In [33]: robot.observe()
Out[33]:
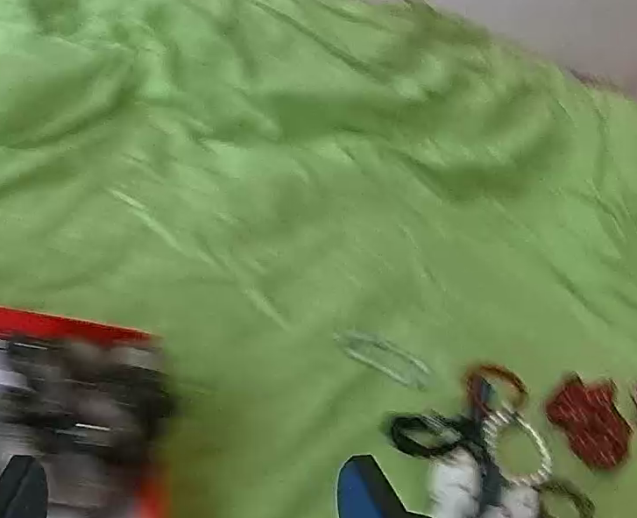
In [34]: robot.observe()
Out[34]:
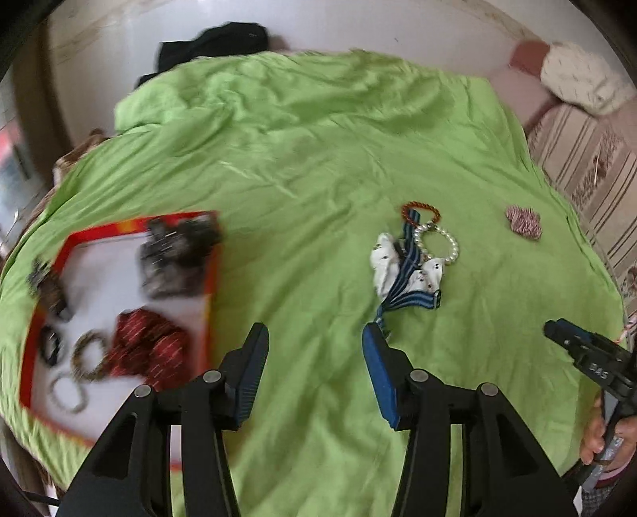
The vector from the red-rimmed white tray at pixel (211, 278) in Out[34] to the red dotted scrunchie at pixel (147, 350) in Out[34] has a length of 9.0cm.
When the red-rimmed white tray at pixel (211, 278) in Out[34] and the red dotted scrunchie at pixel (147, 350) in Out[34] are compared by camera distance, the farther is the red-rimmed white tray.
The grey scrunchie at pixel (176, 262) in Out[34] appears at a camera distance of 19.5cm.
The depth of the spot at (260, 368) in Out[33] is 33.3cm.
